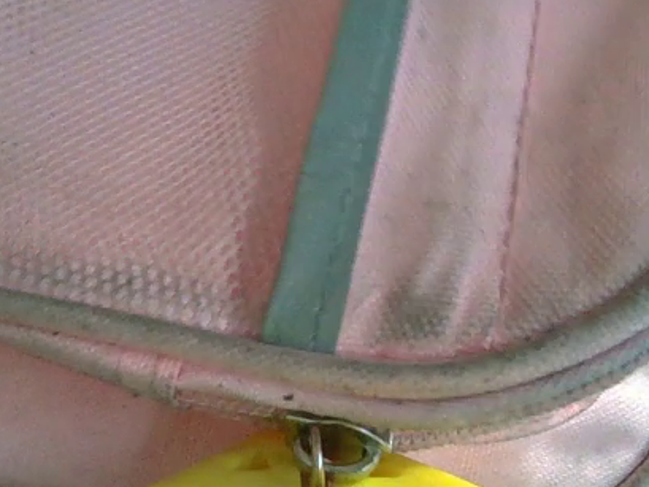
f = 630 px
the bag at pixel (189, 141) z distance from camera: 4.1 inches
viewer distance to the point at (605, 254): 3.7 inches
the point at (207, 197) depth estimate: 3.9 inches
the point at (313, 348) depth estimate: 3.3 inches
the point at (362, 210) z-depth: 3.8 inches
